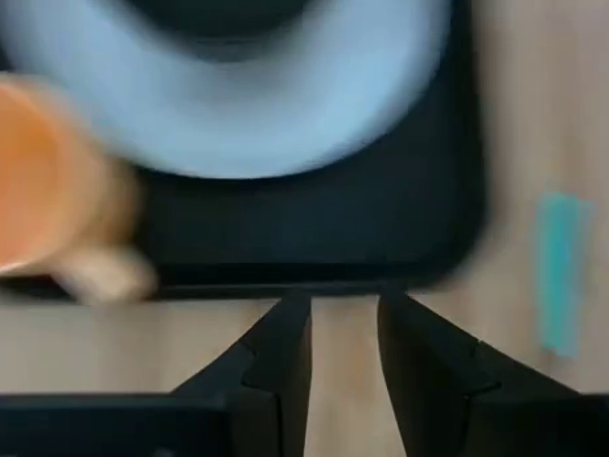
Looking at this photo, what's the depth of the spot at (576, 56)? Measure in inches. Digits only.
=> 13
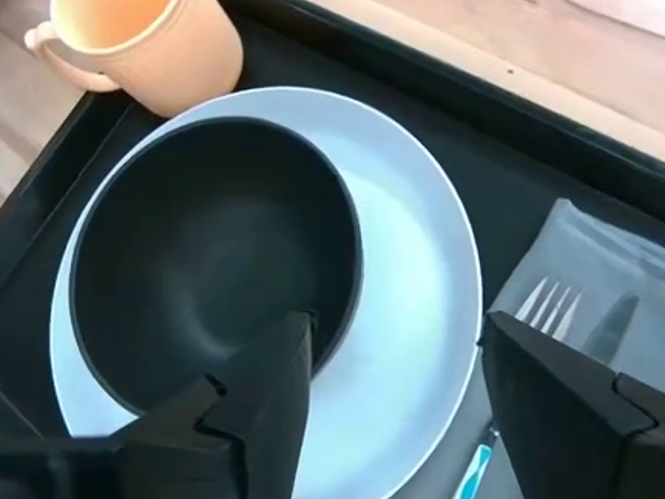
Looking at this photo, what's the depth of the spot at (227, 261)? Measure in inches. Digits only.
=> 12
